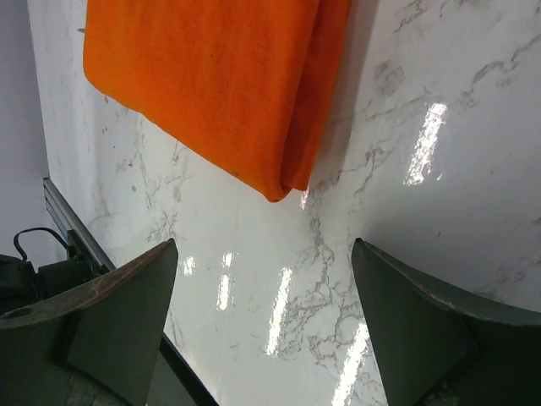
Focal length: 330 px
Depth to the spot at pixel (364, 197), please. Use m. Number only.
0.146

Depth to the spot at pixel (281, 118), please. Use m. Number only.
0.132

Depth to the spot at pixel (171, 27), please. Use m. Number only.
0.164

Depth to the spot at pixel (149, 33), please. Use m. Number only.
0.175

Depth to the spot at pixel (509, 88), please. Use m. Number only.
0.102

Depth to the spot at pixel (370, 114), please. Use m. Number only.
0.137

